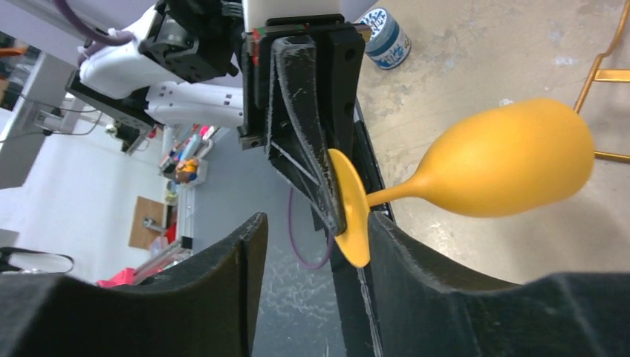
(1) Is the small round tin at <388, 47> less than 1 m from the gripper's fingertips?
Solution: Yep
